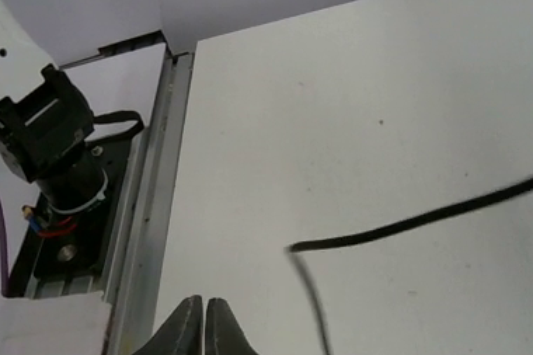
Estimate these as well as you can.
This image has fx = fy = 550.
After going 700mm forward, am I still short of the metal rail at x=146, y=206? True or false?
false

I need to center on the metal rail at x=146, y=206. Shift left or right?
left

